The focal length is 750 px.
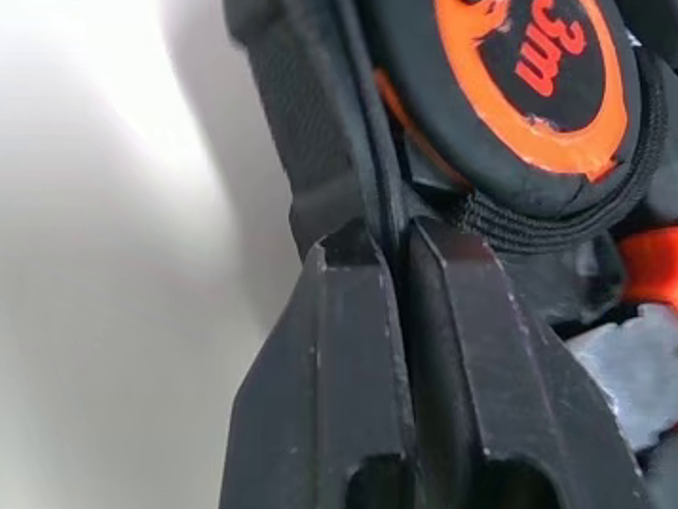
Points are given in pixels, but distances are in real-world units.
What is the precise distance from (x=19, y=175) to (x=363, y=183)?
0.068m

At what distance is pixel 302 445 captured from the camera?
0.062 meters

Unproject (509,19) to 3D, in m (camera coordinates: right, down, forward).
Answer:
(0.026, -0.035, 0.111)

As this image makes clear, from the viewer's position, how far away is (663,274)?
12.8cm

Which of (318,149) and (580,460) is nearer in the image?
(580,460)

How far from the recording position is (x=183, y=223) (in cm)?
13.8

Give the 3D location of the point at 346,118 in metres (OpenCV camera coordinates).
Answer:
(0.001, -0.018, 0.097)

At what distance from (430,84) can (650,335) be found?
0.057 metres

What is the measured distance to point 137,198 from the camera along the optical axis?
0.447ft

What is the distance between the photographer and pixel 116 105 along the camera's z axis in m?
0.141

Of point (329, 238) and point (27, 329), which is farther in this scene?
point (27, 329)

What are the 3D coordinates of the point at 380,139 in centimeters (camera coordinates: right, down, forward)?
(0.5, -1.5, 9.8)

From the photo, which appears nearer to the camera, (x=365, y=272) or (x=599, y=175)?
(x=365, y=272)

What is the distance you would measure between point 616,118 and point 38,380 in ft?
0.334

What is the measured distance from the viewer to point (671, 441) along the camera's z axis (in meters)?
0.127

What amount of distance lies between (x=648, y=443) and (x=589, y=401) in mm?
65

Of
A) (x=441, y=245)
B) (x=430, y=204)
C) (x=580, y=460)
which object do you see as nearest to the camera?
(x=580, y=460)

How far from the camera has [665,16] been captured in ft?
0.448

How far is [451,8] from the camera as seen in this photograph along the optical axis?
0.348 feet

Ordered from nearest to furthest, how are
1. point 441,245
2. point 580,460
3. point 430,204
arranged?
1. point 580,460
2. point 441,245
3. point 430,204

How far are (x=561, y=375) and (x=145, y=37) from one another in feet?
0.374

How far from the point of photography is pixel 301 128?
104mm

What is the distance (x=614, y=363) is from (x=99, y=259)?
87 mm
